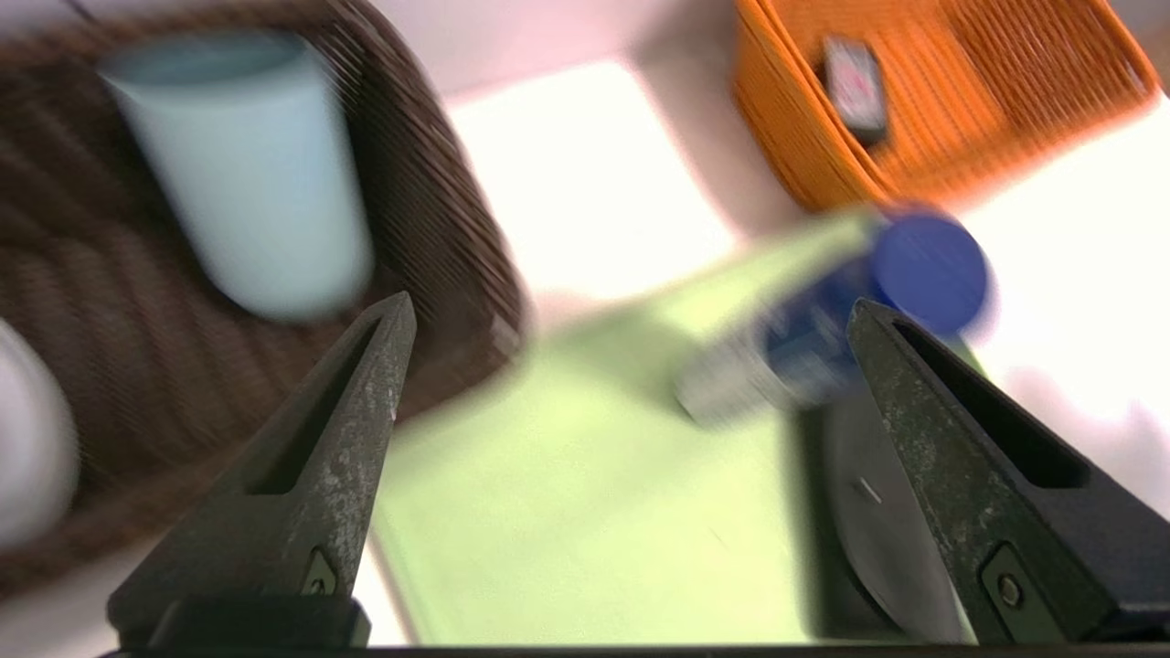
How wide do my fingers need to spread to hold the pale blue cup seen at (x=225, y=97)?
I'd say 3 inches.
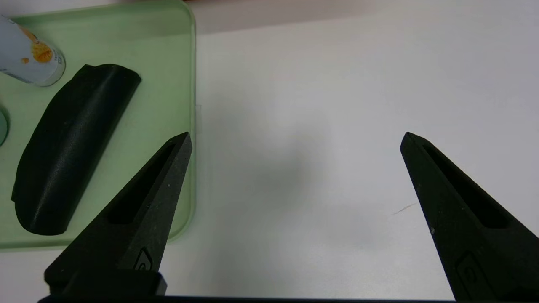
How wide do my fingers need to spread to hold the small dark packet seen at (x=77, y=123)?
I'd say 3 inches.
